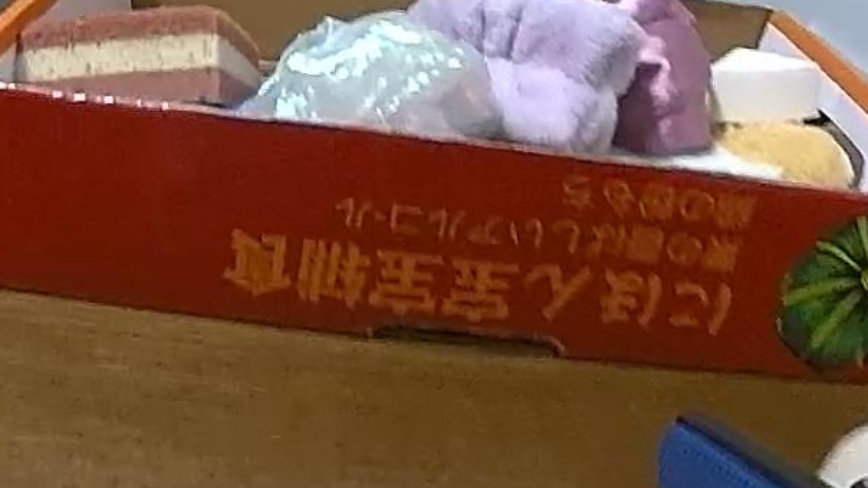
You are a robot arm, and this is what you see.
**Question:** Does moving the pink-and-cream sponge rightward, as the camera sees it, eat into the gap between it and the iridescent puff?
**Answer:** Yes

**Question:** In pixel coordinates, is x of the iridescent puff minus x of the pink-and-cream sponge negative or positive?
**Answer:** Positive

